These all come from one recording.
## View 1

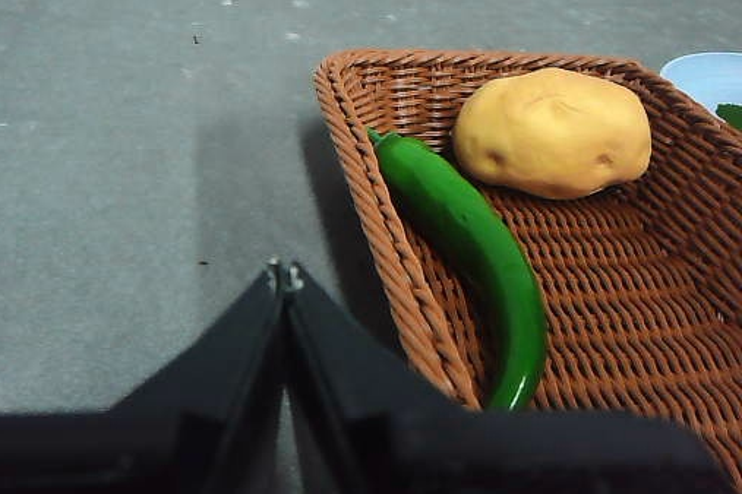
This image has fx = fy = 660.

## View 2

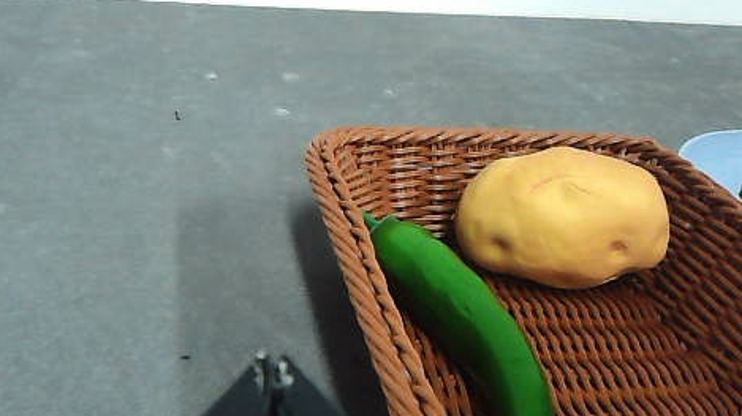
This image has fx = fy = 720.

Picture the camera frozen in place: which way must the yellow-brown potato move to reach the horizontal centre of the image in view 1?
Left.
